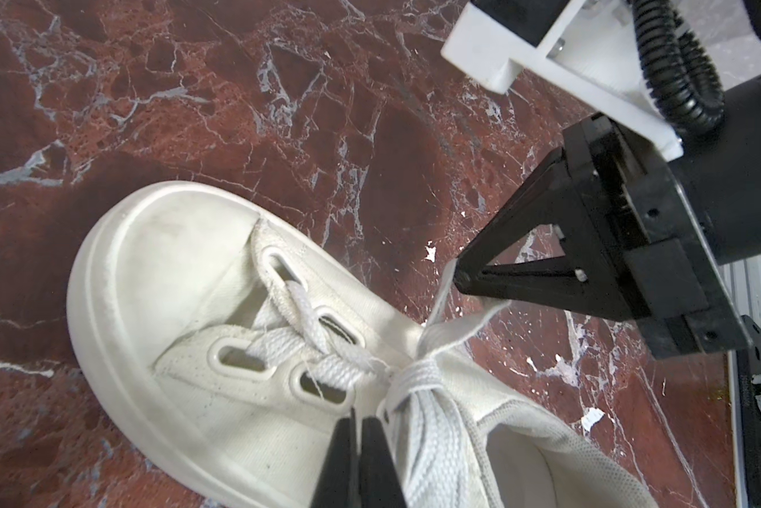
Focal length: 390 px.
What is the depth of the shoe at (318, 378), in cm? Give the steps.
Real size ≈ 22.8 cm
Opposite edges: (68, 300), (633, 478)
Apparent size = √((633 - 68)² + (478 - 300)²) = 592 px
Depth = focal length · real size / apparent size = 390 · 22.8 / 592 = 15.0 cm
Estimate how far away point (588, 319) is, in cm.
31.6
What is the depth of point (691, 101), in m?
0.121
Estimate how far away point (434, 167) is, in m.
0.308
